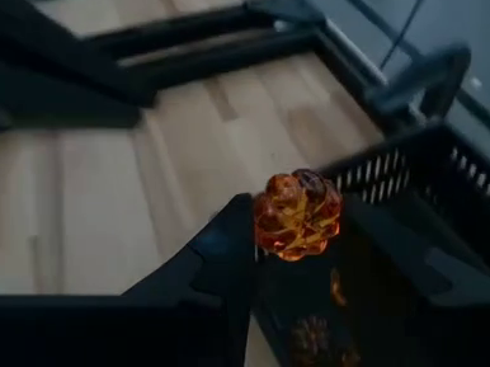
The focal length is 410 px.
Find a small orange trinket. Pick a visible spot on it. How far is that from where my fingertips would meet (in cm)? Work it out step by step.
Where the fingertips would meet: at (292, 211), depth ≈ 10.9 cm
Small orange trinket: at (298, 215), depth ≈ 10.0 cm
Forward = object depth - fingertip depth = 10.0 - 10.9 = -0.9 cm
Right of the fingertips ≈ 0.1 cm
Down from the fingertips ≈ -0.1 cm
Total distance = √(forward² + right² + down²) = √((-0.9)² + 0.1² + (-0.1)²) = 0.9 cm
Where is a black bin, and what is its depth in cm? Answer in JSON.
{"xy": [477, 208], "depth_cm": 23.9}
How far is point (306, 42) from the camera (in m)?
0.37
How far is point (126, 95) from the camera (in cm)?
12.3
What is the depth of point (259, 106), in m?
0.33
